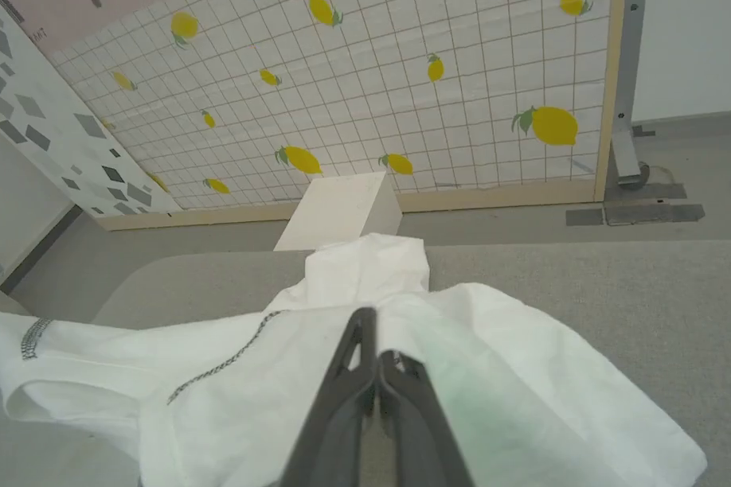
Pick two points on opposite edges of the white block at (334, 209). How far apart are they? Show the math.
Real size ≈ 26.7 cm
Edge pixels: (291, 218), (396, 198)
Size in the image = √((396 - 291)² + (218 - 198)²) = 107 px
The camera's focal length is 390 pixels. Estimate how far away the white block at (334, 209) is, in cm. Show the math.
Depth = focal length · real size / size in the image = 390 · 26.7 / 107 = 97.3 cm
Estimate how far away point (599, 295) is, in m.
0.346
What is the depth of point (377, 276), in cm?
42.2
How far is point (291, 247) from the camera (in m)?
0.911
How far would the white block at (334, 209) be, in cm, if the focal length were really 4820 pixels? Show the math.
Depth = focal length · real size / size in the image = 4820 · 26.7 / 107 = 1202.7 cm
